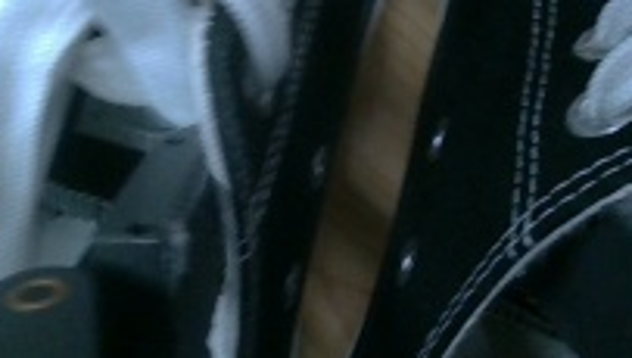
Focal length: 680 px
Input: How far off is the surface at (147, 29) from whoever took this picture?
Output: About 8.7 cm.
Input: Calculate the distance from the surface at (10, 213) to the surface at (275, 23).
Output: About 4.7 cm.
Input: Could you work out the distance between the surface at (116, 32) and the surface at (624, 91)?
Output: About 6.5 cm.
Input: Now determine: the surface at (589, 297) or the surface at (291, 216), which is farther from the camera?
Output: The surface at (291, 216).
